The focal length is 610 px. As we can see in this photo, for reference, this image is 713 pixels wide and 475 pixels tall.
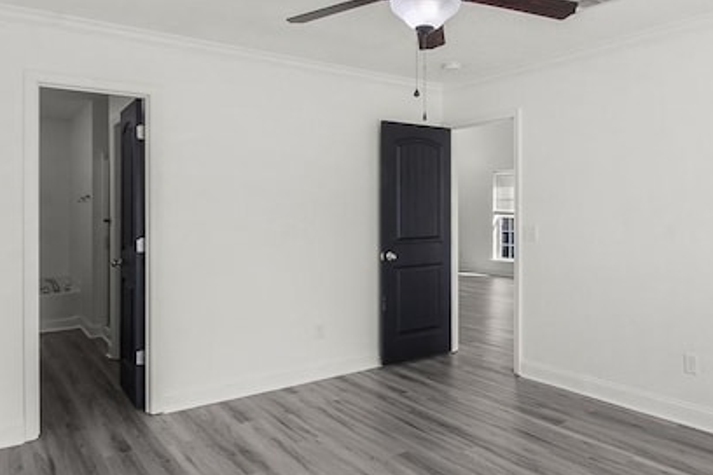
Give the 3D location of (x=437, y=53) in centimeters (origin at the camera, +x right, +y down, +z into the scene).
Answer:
(60, -134, 445)

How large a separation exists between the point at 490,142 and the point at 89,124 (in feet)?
25.2

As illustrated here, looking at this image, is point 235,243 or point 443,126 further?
point 443,126

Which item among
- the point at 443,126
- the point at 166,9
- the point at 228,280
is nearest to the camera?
the point at 166,9

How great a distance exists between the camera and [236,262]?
447cm

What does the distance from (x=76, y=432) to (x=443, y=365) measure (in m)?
2.86

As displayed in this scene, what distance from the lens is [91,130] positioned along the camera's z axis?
635cm

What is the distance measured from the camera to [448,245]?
5.62 meters

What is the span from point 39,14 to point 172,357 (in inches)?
88.4

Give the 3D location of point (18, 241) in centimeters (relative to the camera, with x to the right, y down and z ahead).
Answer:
(-194, 3, 362)

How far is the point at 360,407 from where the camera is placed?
13.6 feet

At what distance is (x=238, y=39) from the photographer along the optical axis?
13.7 feet

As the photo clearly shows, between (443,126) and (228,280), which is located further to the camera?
(443,126)

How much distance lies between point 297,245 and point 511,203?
25.3ft

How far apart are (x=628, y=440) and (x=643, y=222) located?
56.6 inches

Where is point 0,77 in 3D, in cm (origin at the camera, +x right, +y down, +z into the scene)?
(-200, -90, 358)

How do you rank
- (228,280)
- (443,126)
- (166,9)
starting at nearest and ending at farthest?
1. (166,9)
2. (228,280)
3. (443,126)

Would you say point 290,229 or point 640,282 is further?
point 290,229

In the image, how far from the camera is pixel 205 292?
4342 mm

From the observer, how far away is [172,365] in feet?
13.8

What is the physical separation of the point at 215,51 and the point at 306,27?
781 mm

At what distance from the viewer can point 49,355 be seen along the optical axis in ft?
18.9

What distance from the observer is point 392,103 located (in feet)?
17.4
